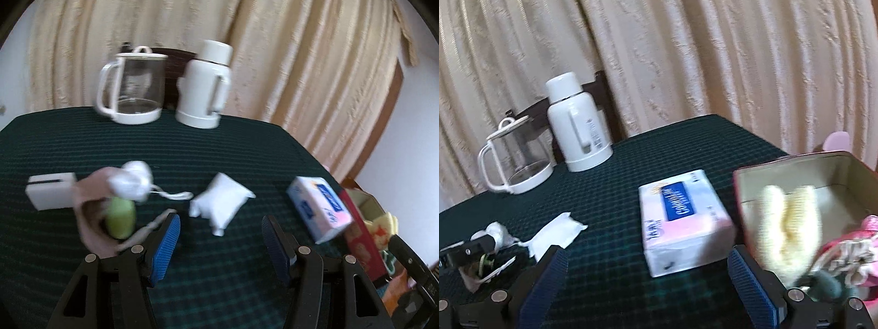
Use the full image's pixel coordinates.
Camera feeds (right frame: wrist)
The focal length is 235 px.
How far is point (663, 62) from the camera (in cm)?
72.7
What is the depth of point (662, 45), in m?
0.692
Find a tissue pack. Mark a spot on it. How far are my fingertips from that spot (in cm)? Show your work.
Where the fingertips would meet: at (650, 248), depth ≈ 12.9 cm
Tissue pack: at (683, 219), depth ≈ 23.2 cm
Ahead = object depth − fingertip depth = 23.2 − 12.9 = 10.3 cm
Right of the fingertips ≈ 3.4 cm
Down from the fingertips ≈ -0.1 cm
Straight-line distance = √(ahead² + right² + down²) = √(10.3² + 3.4² + (-0.1)²) = 10.8 cm
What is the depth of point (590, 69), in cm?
72.4
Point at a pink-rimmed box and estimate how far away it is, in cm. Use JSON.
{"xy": [848, 189], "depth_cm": 24.1}
